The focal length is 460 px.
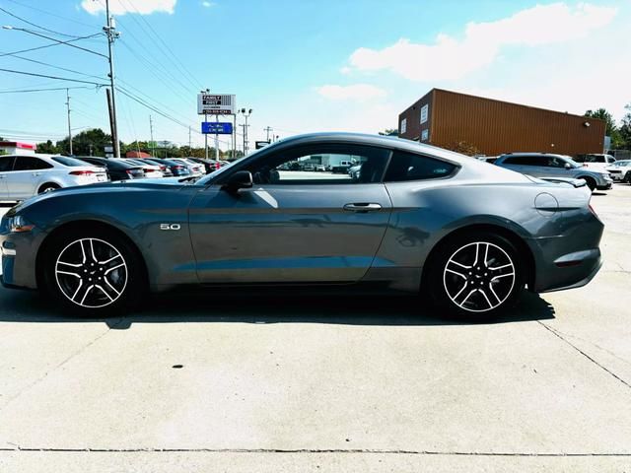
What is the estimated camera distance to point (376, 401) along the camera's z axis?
245 cm

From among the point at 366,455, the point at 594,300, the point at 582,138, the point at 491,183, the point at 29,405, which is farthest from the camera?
the point at 582,138

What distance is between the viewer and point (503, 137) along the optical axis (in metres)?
44.4

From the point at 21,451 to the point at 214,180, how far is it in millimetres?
2099

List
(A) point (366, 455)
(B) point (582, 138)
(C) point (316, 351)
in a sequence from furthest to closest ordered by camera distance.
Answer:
(B) point (582, 138), (C) point (316, 351), (A) point (366, 455)

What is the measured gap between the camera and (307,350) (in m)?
3.06

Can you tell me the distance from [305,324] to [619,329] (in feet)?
7.96

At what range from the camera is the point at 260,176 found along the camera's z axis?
354cm

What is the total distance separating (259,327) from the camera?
3.43m

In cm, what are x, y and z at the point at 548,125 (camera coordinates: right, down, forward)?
(2245, -1068, 4409)

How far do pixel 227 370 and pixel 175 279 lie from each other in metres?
1.00

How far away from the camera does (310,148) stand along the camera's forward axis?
11.7 feet

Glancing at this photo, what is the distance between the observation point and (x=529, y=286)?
3631mm

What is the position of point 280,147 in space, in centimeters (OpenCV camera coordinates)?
(-27, -69, 356)

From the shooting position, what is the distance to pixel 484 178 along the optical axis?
11.8 ft

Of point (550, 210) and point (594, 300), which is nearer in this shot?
point (550, 210)

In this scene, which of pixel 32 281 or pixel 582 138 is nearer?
pixel 32 281

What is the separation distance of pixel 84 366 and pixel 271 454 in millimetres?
1480

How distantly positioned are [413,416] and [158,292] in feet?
7.03

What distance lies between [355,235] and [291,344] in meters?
0.93

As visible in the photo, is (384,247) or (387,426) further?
(384,247)

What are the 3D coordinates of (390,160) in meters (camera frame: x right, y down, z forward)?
(0.59, -0.60, 3.57)

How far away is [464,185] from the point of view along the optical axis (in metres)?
3.54
